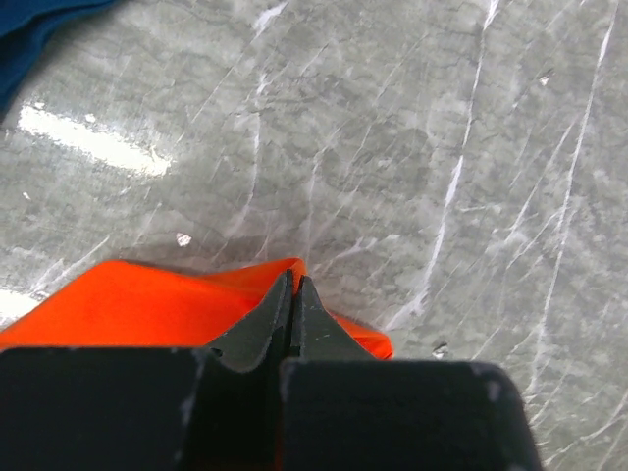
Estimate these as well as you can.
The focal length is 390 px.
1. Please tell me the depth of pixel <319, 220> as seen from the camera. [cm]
Around 21.4cm.
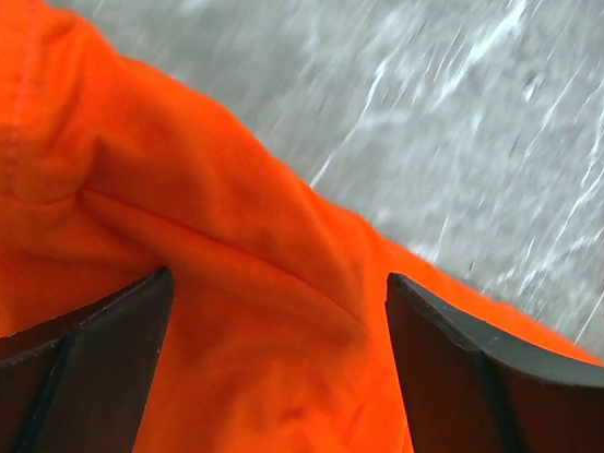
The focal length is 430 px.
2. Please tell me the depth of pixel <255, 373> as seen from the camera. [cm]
Around 17.4cm.
